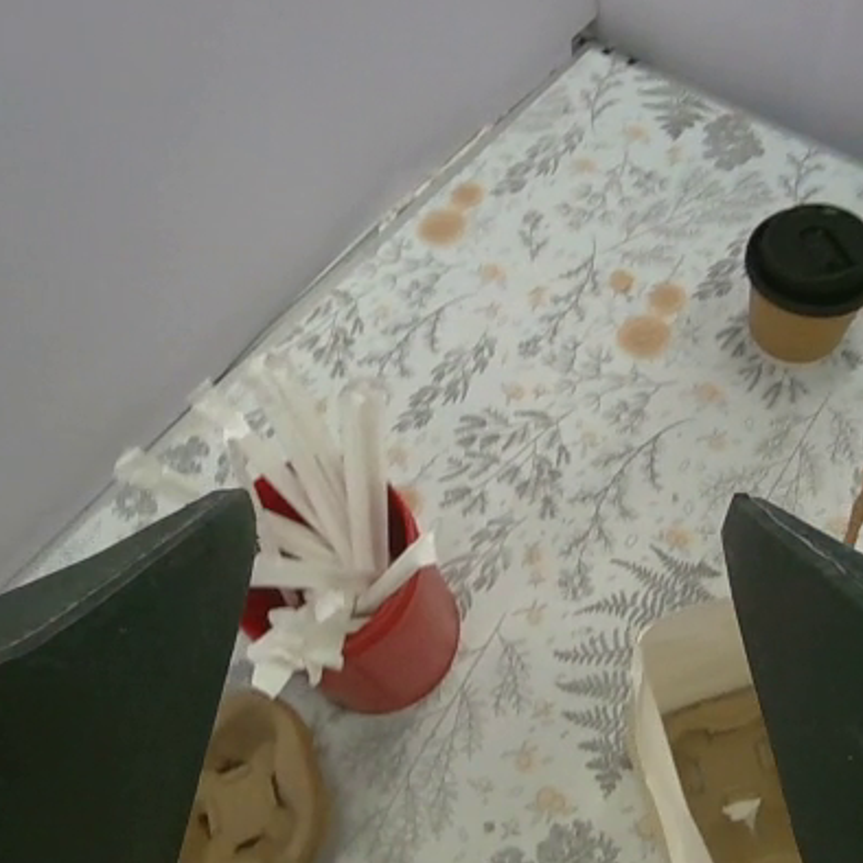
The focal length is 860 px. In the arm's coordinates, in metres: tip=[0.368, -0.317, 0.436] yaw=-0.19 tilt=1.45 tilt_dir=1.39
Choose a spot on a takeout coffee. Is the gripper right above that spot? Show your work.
Takeout coffee: at (811, 281)
Going straight down, the gripper lands at: (560, 823)
Offset right in the image ≈ 0.170 m
Offset up in the image ≈ 0.294 m
Image right, in the arm's axes = (cos(yaw), sin(yaw)) = (cos(-0.19), sin(-0.19)) = (0.982, -0.189)
Image up, in the arm's axes = (-sin(yaw), cos(yaw)) = (0.189, 0.982)
Move = offset right × image right + offset up × image up = 0.170 × (0.982, -0.189) + 0.294 × (0.189, 0.982) = (0.223, 0.257) m
Target = tip + move = (0.368, -0.317) + (0.223, 0.257) = (0.591, -0.060) m
Length of the move = √(0.223² + 0.257²) = 0.340 m
Lined up (within 0.02 m)? 0.340 ≥ 0.02, so no
